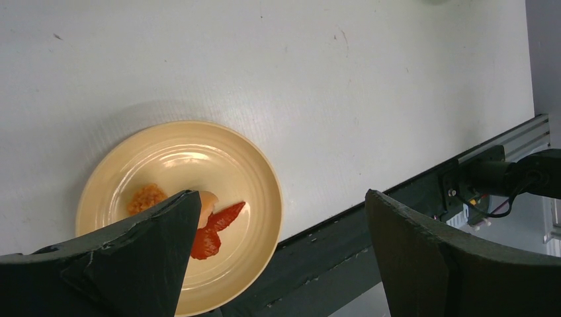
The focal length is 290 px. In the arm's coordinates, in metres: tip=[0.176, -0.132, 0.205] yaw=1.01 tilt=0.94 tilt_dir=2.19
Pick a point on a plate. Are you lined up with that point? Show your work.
Plate: pixel (193, 155)
Going straight down, the gripper lands at: (205, 172)
Offset right in the picture ≈ -0.013 m
Offset up in the picture ≈ 0.018 m
Picture right, in the arm's axes = (cos(yaw), sin(yaw)) = (cos(1.01), sin(1.01)) = (0.532, 0.847)
Picture up, in the arm's axes = (-sin(yaw), cos(yaw)) = (-0.847, 0.532)
Move = offset right × picture right + offset up × picture up = -0.013 × (0.532, 0.847) + 0.018 × (-0.847, 0.532) = (-0.022, -0.001) m
New position = tip + move = (0.176, -0.132) + (-0.022, -0.001) = (0.154, -0.133) m
Distance to move = √((-0.022)² + (-0.001)²) = 0.022 m
Lined up (within 0.02 m)? 0.022 ≥ 0.02, so no
